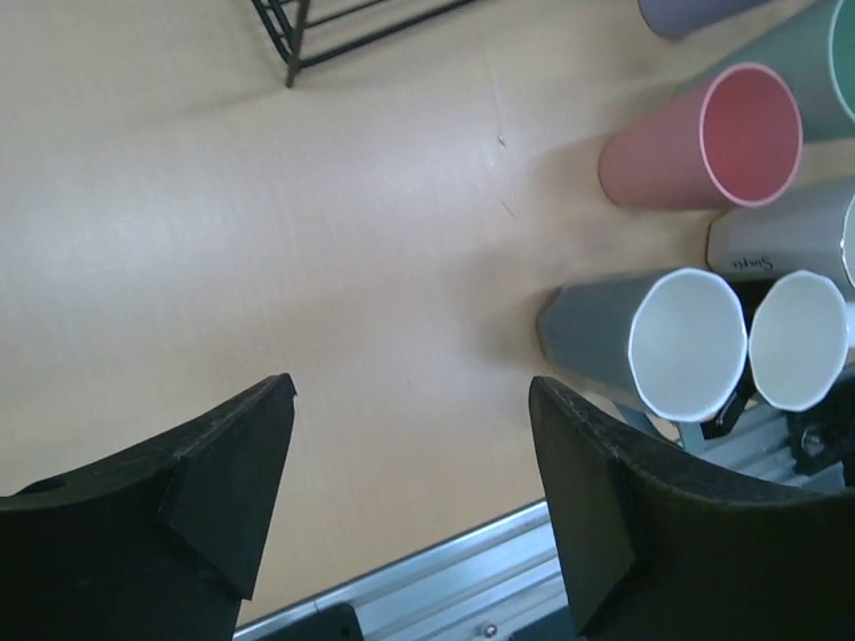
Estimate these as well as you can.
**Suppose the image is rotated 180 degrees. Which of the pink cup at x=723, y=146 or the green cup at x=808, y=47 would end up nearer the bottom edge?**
the green cup

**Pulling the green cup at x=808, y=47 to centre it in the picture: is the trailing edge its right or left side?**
right

